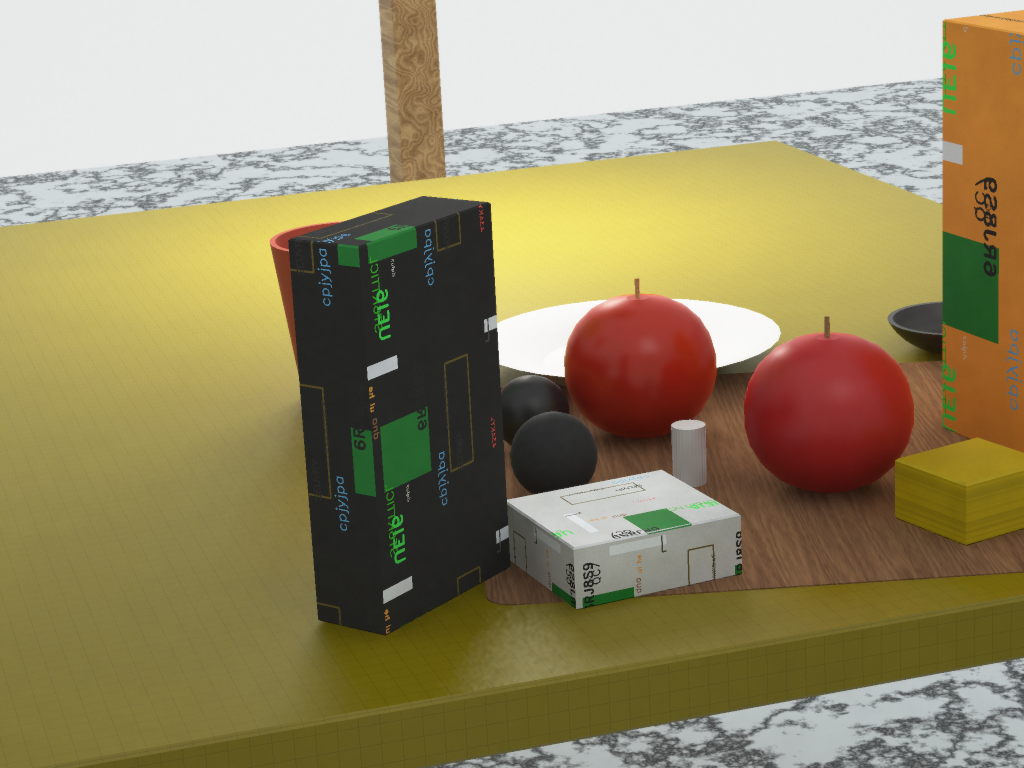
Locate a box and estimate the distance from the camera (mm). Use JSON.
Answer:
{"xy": [401, 409], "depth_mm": 991}

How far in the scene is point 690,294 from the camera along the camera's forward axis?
5.053ft

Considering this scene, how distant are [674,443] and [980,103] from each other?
22.4 cm

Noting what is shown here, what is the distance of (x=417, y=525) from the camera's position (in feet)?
3.314

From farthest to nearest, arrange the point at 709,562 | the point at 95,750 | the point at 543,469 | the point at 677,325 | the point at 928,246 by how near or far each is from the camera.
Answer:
the point at 928,246
the point at 677,325
the point at 543,469
the point at 709,562
the point at 95,750

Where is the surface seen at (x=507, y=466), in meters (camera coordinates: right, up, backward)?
(-0.002, -0.042, -1.214)

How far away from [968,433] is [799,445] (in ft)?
0.467

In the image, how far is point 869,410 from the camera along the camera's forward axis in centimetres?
111.0

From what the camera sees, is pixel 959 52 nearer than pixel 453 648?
No

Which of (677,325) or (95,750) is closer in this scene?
(95,750)

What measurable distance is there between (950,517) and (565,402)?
234 millimetres

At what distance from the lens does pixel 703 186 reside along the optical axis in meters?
1.870

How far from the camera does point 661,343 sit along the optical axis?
1.209m

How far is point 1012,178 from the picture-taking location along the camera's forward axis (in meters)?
1.147

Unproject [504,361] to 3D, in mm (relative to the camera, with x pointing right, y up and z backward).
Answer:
(-4, 13, -1346)

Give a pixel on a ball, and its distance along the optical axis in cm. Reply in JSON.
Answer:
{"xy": [553, 453], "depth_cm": 113.6}

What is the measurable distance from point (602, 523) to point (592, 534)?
14 mm

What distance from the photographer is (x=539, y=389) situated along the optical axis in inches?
47.93

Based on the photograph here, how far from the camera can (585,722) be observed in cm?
96.0
